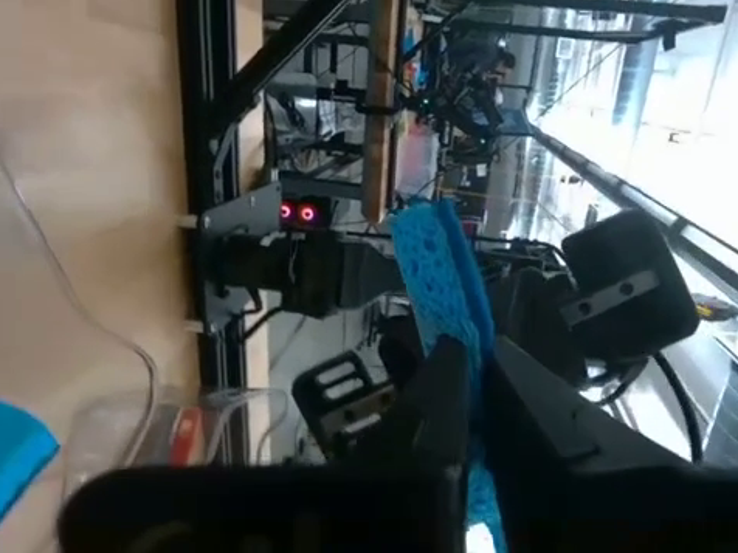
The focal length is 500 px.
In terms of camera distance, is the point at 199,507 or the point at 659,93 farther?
the point at 659,93

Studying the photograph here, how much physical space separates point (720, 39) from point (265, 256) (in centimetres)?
348.2

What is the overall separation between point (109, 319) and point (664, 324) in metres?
0.373

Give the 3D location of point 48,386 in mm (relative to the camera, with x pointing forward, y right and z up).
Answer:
(344, -205, -71)

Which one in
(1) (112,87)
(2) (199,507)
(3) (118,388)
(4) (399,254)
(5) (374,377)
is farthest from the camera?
(3) (118,388)

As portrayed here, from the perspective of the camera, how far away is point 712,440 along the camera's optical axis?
7.645ft

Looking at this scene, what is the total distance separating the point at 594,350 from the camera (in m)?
0.221

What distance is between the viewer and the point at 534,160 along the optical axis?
173.70 inches

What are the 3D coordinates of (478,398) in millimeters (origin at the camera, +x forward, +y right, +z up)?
(92, 21, -23)

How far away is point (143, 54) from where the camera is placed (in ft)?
1.312

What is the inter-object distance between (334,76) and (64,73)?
2.873 metres

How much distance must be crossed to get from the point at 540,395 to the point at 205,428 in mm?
480

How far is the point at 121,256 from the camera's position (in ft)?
1.323

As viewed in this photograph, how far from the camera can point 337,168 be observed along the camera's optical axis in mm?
2444

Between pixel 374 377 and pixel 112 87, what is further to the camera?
pixel 112 87

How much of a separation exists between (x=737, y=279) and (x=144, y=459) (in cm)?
229.3

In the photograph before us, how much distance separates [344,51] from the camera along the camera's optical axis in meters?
2.986

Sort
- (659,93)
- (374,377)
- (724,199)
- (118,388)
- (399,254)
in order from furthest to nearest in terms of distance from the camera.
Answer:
1. (659,93)
2. (724,199)
3. (118,388)
4. (374,377)
5. (399,254)

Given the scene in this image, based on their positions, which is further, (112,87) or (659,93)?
(659,93)

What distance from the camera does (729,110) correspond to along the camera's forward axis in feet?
8.599

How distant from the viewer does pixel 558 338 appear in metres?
0.206

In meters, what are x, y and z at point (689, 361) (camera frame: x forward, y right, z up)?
(3.200, 2.174, -0.580)

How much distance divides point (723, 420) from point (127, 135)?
2792 mm
